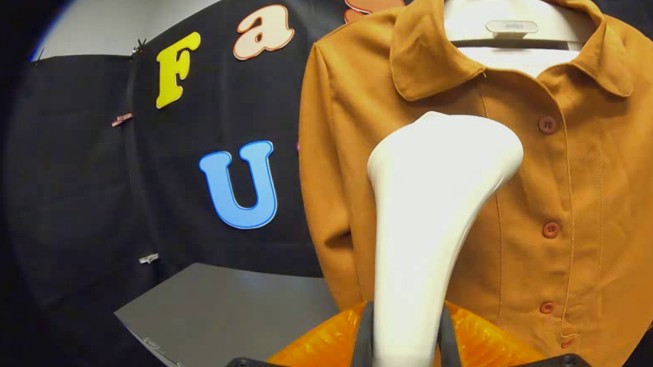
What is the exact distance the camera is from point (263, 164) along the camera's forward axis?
2.967 ft

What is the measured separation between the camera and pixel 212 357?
0.294 metres

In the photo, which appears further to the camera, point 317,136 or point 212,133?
point 212,133

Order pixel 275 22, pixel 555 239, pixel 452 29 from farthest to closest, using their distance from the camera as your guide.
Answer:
pixel 275 22 > pixel 452 29 > pixel 555 239

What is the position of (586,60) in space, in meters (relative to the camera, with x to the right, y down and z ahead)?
(0.200, -0.125, 0.127)

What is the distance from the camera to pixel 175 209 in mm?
1084

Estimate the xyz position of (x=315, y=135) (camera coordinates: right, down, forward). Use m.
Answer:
(-0.012, -0.053, 0.267)

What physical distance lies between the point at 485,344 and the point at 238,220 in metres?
0.989

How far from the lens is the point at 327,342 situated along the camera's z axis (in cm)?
9.7

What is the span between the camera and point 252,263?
1.008 m

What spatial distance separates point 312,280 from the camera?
0.483 m

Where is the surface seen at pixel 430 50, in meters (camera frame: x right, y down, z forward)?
(0.073, -0.121, 0.181)

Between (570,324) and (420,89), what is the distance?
312 millimetres

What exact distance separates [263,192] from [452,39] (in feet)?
2.662

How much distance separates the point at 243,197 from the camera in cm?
95.6

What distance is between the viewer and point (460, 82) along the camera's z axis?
17.6cm

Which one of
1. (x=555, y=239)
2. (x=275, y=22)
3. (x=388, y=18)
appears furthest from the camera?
(x=275, y=22)

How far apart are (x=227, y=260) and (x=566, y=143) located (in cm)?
115.2

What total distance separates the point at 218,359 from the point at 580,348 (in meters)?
0.464

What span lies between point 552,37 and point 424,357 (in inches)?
11.89

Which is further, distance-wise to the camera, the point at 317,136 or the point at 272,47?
the point at 272,47

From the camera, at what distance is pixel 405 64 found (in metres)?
0.205

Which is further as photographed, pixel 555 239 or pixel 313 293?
pixel 313 293
